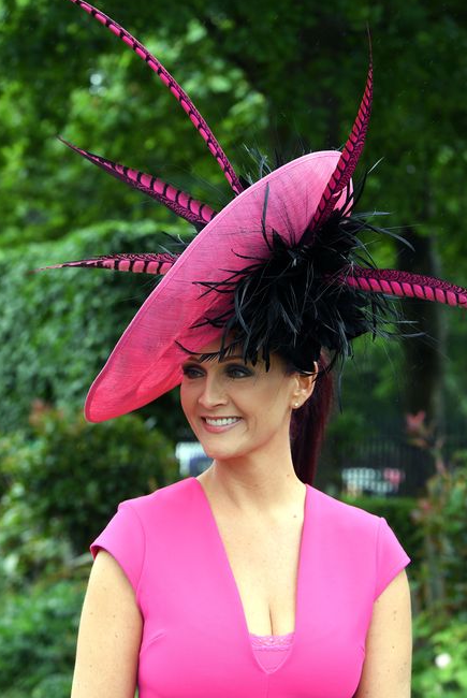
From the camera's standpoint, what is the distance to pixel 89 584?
7.36ft

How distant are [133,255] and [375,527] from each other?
78 centimetres

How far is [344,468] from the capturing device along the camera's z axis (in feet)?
54.3

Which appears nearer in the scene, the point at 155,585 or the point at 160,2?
the point at 155,585

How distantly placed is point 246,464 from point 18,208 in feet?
41.0

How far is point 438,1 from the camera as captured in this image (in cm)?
766

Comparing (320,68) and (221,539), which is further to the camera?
(320,68)

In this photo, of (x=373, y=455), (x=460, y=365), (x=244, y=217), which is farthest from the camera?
(x=460, y=365)

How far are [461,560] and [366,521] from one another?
13.3ft

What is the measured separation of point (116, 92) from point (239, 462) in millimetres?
9404

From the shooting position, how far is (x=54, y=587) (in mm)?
7790

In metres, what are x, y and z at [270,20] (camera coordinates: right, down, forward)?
(0.23, -2.03, 7.07)

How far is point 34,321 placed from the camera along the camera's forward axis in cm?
1124

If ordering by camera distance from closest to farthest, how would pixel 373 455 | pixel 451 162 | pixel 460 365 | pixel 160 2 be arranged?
pixel 160 2 < pixel 451 162 < pixel 373 455 < pixel 460 365

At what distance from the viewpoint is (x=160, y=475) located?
7.93 metres

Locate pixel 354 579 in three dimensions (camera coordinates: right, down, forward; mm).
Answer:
(245, 465, 2310)

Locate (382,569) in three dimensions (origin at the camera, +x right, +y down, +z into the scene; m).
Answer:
(0.31, 0.45, 2.35)

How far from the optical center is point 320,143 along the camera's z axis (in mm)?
7252

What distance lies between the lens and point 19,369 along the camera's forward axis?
11301 millimetres

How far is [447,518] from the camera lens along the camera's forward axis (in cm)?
630

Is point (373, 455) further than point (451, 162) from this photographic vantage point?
Yes

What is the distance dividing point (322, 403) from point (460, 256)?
1040 cm

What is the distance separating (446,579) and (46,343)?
544 centimetres
